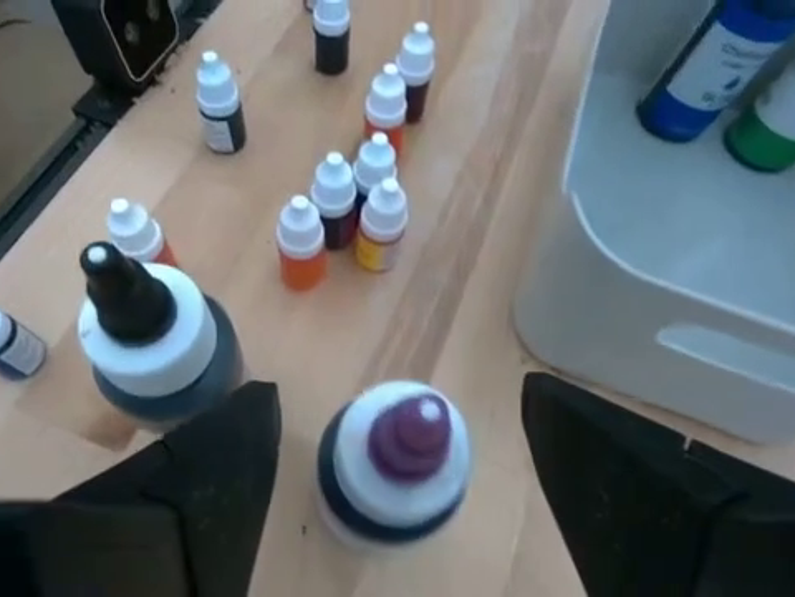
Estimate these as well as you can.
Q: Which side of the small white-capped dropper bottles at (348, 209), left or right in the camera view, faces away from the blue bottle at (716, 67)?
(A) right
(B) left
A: B
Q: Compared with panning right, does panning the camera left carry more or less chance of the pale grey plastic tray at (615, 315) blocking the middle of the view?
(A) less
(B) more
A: A
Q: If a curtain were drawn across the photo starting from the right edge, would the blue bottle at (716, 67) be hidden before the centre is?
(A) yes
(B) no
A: A
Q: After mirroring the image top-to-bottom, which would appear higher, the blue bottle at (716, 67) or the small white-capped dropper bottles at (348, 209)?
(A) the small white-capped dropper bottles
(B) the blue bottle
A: A
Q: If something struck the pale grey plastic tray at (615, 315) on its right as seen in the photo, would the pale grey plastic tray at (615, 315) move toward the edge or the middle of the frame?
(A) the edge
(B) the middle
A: B
